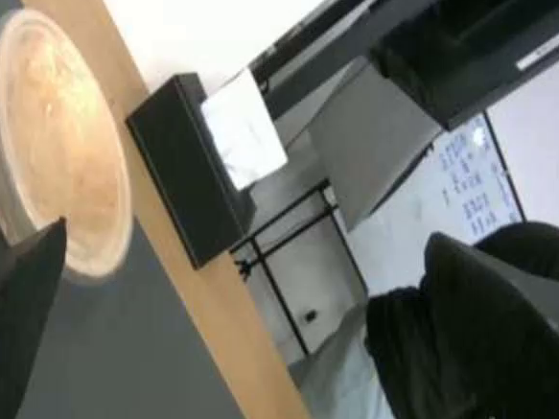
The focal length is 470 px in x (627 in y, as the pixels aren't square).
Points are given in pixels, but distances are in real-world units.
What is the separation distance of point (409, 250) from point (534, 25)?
218.9 centimetres

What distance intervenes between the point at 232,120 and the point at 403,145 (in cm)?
127.4

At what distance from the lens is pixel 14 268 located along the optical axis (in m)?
0.094

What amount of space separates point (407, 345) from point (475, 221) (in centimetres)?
165.7

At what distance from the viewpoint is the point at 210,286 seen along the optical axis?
0.726 m

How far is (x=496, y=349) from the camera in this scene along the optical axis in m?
0.101

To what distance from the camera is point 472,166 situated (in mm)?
2778

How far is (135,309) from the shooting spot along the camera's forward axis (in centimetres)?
48.7

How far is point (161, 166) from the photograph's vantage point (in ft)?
2.160

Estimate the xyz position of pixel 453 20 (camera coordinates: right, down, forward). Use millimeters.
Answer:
(311, -258, 925)

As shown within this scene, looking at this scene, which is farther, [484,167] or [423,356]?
[484,167]

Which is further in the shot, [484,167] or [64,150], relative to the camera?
[484,167]

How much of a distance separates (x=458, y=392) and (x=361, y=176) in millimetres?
841

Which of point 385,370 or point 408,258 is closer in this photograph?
point 385,370

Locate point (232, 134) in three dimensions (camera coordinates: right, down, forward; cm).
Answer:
(-7.5, -8.6, 72.4)

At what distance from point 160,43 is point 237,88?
6.79 inches

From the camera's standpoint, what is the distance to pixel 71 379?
35.5 cm

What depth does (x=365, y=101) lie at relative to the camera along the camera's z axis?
81.31 inches

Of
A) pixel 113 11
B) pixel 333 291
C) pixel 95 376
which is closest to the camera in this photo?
pixel 95 376

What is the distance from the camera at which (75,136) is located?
42.9 centimetres

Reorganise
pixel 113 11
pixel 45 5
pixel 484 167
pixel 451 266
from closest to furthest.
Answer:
pixel 451 266
pixel 45 5
pixel 113 11
pixel 484 167

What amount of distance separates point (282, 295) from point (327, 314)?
332mm

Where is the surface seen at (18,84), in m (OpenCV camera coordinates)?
(-0.220, -0.080, 0.370)
